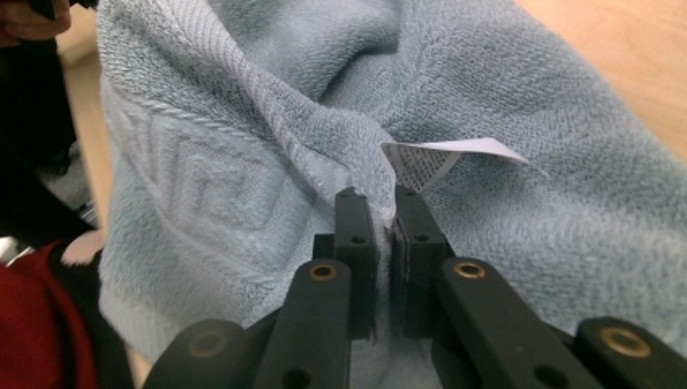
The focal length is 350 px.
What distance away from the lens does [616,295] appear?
90 mm

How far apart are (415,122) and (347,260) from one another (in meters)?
0.093

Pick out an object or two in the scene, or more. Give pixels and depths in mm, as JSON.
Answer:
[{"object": "white label", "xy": [443, 159], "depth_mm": 127}]

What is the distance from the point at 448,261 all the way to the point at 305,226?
6.9 cm

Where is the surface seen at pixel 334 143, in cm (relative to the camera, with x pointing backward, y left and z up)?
(-13.6, 0.3, 2.0)

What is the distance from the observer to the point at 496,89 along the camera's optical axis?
143 millimetres

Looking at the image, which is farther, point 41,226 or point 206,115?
point 41,226

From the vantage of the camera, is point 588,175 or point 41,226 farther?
point 41,226

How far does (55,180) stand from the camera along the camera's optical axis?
1329 millimetres

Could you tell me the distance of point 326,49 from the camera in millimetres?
175

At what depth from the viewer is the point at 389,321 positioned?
0.295 feet

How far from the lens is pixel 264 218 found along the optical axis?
0.129 meters

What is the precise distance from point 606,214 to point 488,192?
3.5 centimetres

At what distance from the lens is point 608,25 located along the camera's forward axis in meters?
0.172

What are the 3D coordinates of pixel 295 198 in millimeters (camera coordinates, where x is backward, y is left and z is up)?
(-136, 18, -2)

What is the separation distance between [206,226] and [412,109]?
97mm

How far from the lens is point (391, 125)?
156 mm
